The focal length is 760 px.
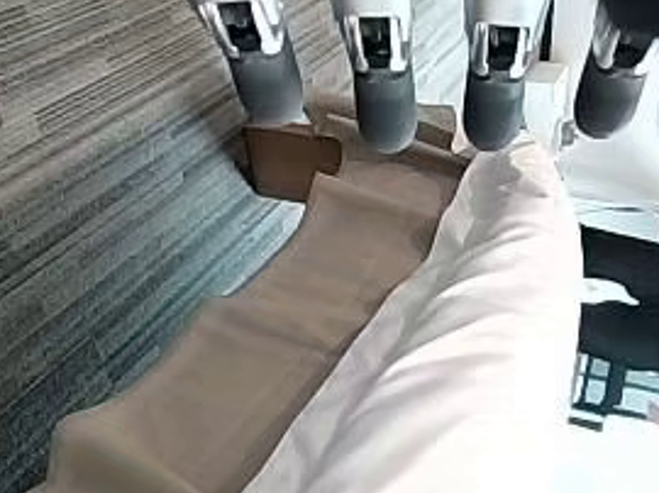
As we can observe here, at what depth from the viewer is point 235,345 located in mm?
712

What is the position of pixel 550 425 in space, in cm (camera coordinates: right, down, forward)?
(21.1, 17.3, 70.9)

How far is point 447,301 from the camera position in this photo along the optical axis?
707 millimetres

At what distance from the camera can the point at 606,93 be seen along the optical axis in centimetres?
14.9

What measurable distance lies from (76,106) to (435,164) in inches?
16.20

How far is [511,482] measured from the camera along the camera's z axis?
0.632 metres

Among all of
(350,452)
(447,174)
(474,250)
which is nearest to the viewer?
(350,452)

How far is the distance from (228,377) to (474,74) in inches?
21.78

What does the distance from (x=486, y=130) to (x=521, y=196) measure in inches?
29.37

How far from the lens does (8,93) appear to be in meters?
0.822

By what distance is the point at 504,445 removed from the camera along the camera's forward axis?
25.03 inches

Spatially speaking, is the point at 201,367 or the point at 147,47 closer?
the point at 201,367

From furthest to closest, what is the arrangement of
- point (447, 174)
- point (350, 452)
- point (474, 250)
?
1. point (447, 174)
2. point (474, 250)
3. point (350, 452)

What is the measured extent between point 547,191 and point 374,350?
1.171 ft

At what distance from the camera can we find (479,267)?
2.497ft

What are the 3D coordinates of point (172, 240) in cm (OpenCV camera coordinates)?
(-19.3, -0.5, 105.5)

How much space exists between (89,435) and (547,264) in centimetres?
44.1

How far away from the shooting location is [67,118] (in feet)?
2.909

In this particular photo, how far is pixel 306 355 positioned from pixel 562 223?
0.355 m

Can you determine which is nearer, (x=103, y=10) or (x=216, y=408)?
(x=216, y=408)

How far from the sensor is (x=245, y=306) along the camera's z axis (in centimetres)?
75.7

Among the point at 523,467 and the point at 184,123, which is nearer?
the point at 523,467

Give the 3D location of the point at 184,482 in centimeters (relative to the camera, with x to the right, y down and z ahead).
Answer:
(-10.3, 17.4, 59.1)
